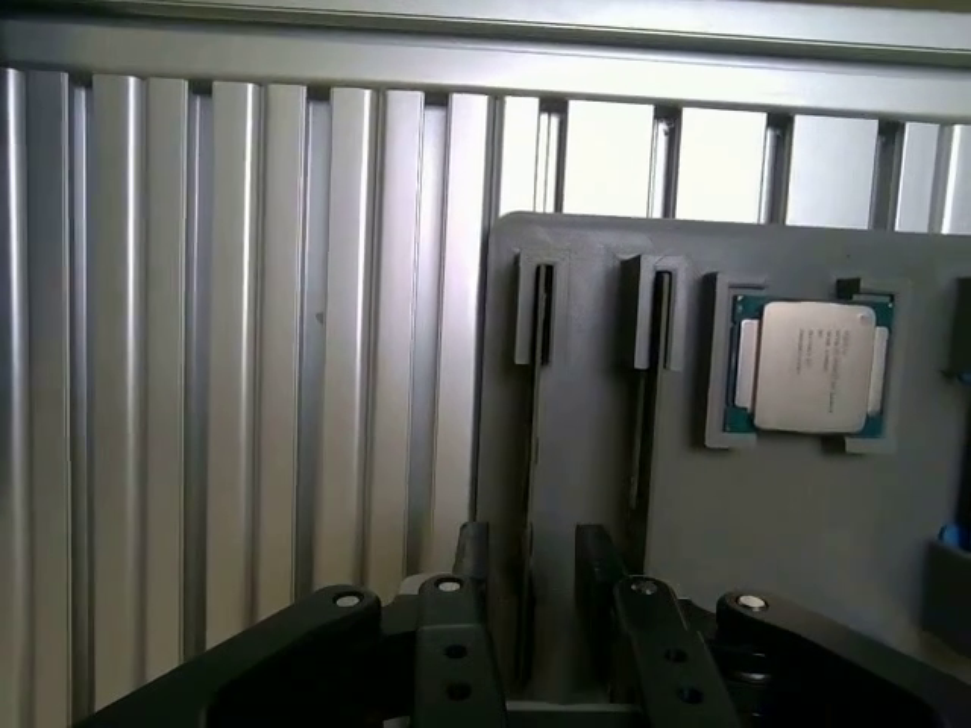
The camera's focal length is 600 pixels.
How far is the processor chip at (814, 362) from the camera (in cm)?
19.4
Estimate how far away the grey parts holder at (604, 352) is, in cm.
21.3
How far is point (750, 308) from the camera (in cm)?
19.3
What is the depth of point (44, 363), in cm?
20.8
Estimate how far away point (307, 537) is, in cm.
21.6
